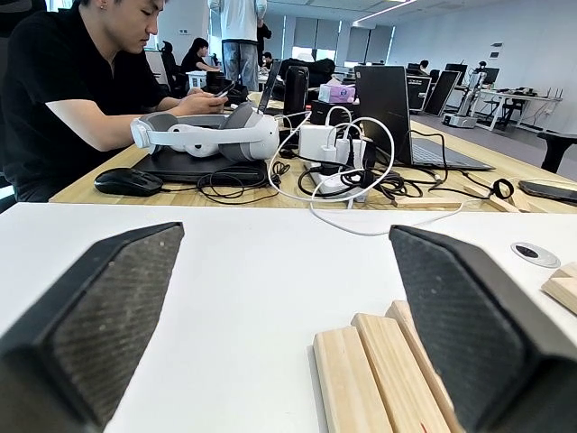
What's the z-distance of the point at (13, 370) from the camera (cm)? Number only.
4.2
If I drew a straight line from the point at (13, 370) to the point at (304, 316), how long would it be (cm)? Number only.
23.1
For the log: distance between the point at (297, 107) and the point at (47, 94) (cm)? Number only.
74.2
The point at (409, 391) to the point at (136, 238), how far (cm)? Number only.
19.9
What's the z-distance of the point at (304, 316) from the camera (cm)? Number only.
25.6
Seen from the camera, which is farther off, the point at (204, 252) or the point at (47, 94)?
point at (47, 94)
